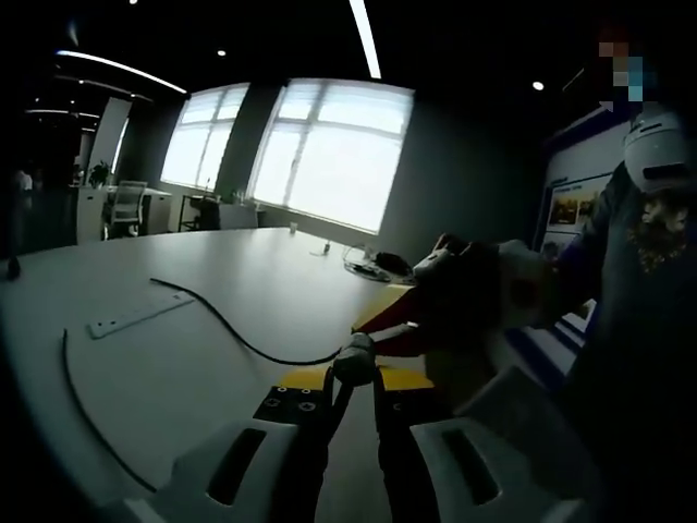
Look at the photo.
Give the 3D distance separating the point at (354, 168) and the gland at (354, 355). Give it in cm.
262 cm.
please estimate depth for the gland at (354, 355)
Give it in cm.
11 cm.
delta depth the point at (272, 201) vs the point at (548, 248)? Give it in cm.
143 cm.
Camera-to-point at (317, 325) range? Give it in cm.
57 cm.
